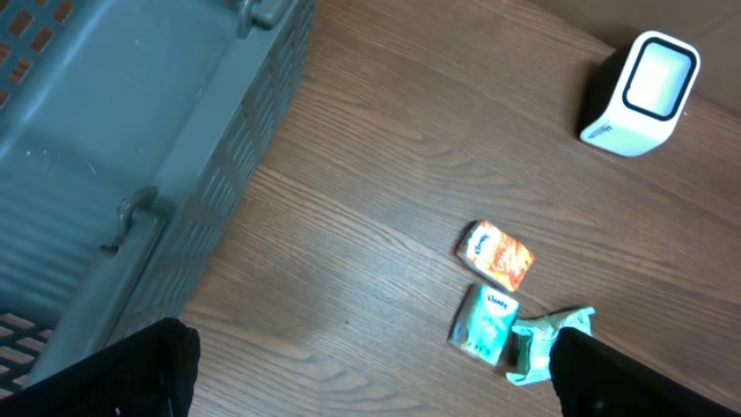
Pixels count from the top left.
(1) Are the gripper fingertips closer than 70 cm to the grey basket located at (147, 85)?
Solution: yes
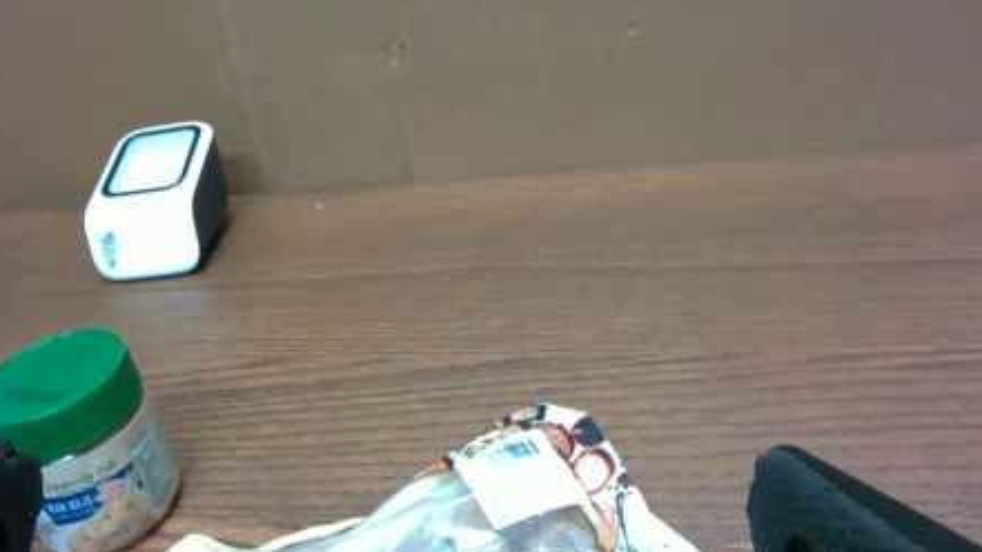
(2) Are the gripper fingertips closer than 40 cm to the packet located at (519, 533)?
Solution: yes
